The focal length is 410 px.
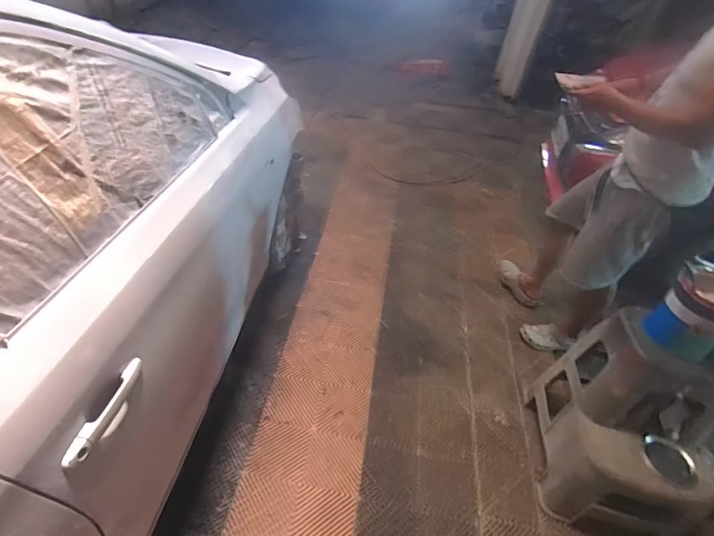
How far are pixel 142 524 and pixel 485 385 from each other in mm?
1325

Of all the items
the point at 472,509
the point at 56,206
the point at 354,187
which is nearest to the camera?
the point at 56,206

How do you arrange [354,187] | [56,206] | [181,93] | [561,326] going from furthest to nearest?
[354,187] → [561,326] → [181,93] → [56,206]

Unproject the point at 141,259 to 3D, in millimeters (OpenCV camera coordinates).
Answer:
(-434, -17, 807)

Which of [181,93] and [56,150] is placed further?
[181,93]

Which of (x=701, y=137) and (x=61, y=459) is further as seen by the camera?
(x=701, y=137)

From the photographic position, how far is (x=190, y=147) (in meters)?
1.043

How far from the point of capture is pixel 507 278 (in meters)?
2.128

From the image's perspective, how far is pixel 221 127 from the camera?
1.199 metres

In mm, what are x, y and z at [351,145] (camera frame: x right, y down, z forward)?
(-44, -848, 2836)

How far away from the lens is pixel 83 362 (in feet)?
2.140

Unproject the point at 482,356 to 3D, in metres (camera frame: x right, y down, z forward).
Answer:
(0.557, 0.393, 1.859)

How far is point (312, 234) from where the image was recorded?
2413mm

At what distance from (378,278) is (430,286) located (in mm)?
275

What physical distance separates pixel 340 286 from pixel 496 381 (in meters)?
0.855

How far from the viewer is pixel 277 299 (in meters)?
1.959

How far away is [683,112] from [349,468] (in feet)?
4.810

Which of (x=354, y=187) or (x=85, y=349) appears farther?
(x=354, y=187)

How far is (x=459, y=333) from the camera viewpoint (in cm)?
193.5

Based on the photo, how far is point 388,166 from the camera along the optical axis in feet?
9.204

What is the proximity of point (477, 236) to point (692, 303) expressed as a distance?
4.551ft

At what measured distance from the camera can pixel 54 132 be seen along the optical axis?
0.669 metres

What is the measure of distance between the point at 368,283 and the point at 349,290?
12.1 cm
